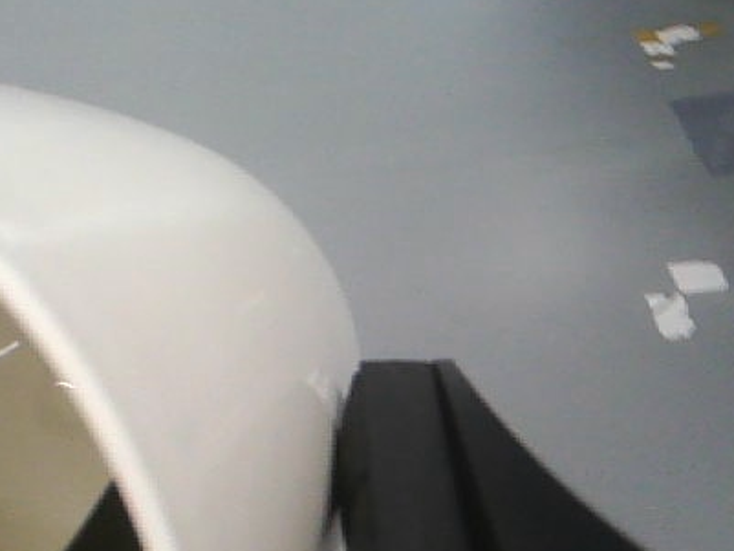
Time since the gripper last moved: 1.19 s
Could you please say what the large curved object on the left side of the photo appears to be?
A white, rounded container

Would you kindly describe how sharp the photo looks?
The photo looks soft and somewhat blurry.

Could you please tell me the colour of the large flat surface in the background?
Bluish grey

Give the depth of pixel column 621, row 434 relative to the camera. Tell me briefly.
Approximately 1.18 meters.

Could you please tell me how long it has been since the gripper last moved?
It has been 1.19 seconds since the gripper last moved.

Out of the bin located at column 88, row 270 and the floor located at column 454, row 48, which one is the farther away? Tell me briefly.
I'd go with the floor.

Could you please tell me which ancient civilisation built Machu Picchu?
The Inca civilisation

